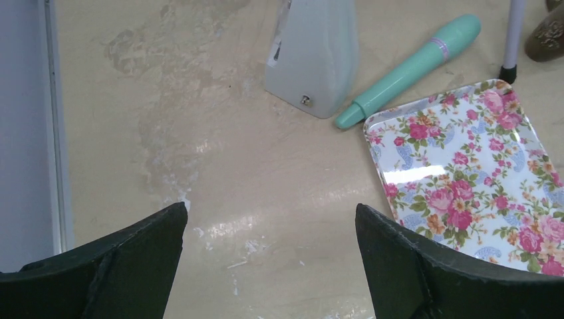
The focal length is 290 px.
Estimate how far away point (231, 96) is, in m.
0.41
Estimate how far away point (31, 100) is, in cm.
42.8
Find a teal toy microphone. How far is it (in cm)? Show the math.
Position in the image: (455, 36)
Endpoints: (343, 128), (478, 18)
Span in pixels = √((478 - 343)² + (128 - 18)²) = 174 px
True span ≈ 24.0 cm
Depth = focal length · true span / span in pixels = 290 · 24.0 / 174 = 40.0 cm
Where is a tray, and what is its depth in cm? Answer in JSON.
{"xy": [471, 179], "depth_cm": 37.2}
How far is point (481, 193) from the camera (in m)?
0.37
